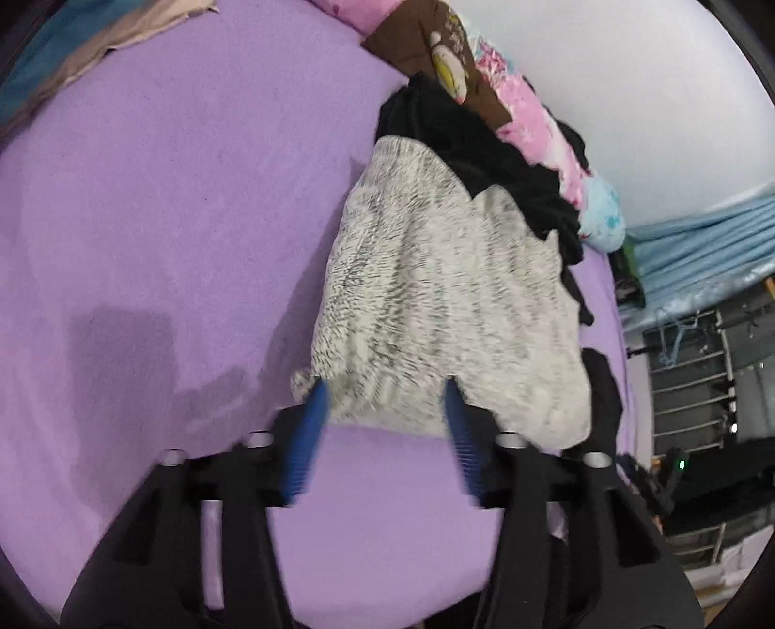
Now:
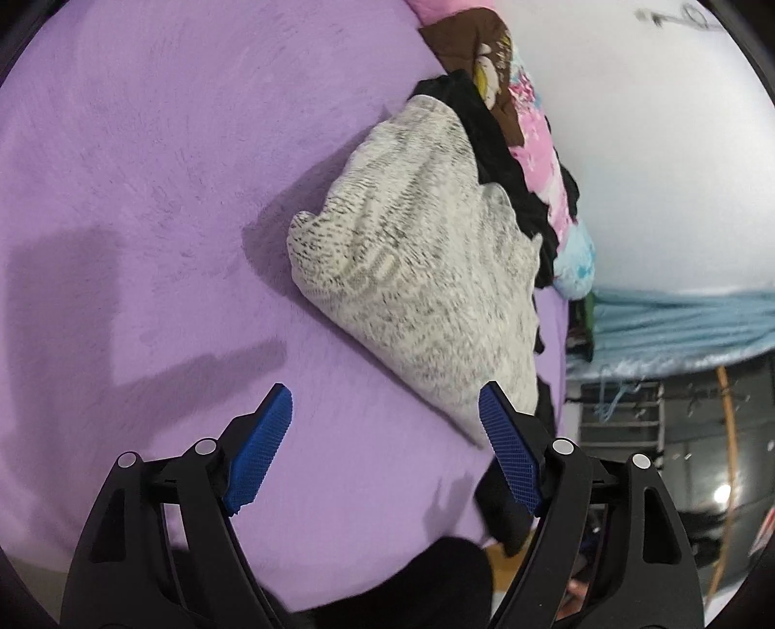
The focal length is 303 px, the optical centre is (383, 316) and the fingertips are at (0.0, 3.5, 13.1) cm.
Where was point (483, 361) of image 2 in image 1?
[513, 408]
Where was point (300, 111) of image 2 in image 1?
[266, 223]
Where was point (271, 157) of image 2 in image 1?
[257, 291]
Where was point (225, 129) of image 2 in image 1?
[202, 285]
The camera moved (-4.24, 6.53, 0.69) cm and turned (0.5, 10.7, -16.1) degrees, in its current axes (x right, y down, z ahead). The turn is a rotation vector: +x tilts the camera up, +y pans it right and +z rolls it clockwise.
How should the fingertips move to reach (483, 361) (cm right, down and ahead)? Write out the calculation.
Match in image 1: (513, 408)
Lens distortion: too large to triangulate
Depth: about 26.0 cm
Right of the camera: about 9.0 cm
Down from the camera: about 4.0 cm
From the fingertips = (right, down, depth) - fingertips = (9.0, 4.0, 26.0) - (0.0, 3.5, 13.1) = (9.0, 0.5, 12.9) cm
Between the fingers? no
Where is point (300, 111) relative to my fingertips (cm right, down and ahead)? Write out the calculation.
Match in image 1: (266, 223)
Lens distortion: too large to triangulate
Depth: about 19.8 cm
Right of the camera: about -6.8 cm
Down from the camera: about -16.8 cm
From the fingertips = (right, down, depth) - fingertips = (-6.8, -16.8, 19.8) - (0.0, 3.5, 13.1) = (-6.8, -20.3, 6.7) cm
Between the fingers? no
